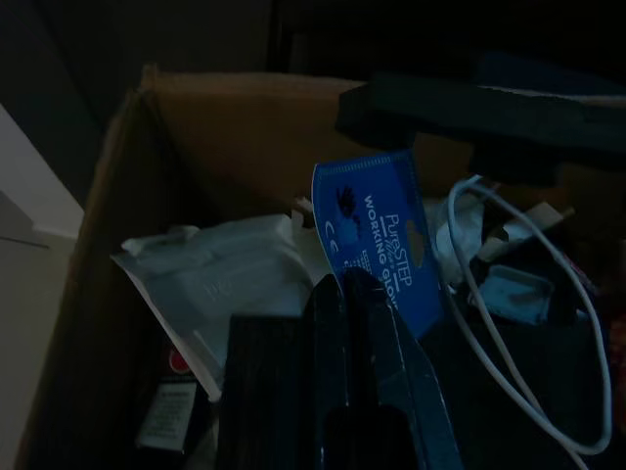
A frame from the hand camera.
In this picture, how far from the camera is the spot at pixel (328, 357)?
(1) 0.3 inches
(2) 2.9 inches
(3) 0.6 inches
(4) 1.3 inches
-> 2
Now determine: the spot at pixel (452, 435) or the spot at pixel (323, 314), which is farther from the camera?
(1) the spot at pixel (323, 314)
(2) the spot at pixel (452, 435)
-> 1
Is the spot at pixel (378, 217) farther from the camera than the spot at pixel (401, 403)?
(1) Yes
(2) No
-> 1
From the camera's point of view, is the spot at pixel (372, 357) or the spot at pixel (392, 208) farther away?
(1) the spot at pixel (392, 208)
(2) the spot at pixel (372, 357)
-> 1
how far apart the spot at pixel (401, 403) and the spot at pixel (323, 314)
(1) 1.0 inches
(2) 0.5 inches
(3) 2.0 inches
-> 1
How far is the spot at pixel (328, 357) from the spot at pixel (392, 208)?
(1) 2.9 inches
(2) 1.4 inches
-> 1
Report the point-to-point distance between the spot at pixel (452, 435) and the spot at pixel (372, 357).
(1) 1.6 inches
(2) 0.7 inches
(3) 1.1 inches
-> 2
